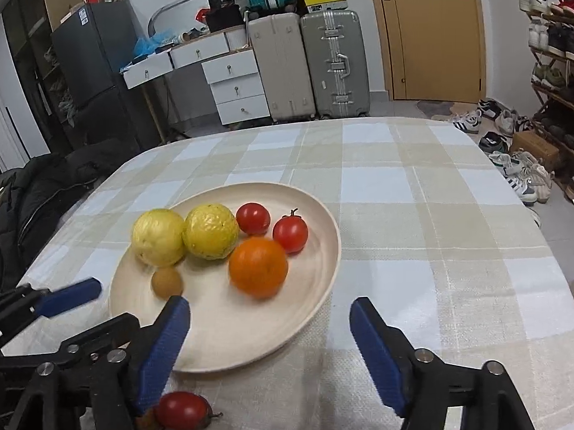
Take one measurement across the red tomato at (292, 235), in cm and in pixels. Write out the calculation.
Actual size ≈ 3.0 cm
Endpoints: (281, 218), (302, 249)
Size in pixels = √((302 - 281)² + (249 - 218)²) = 37 px
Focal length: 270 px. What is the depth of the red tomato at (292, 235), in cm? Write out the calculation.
Depth = focal length · actual size / size in pixels = 270 · 3.0 / 37 = 21.9 cm
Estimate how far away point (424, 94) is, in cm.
183.4
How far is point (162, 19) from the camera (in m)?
1.588
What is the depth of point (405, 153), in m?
0.325
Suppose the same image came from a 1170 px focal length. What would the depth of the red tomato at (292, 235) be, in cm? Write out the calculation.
Depth = focal length · actual size / size in pixels = 1170 · 3.0 / 37 = 94.9 cm
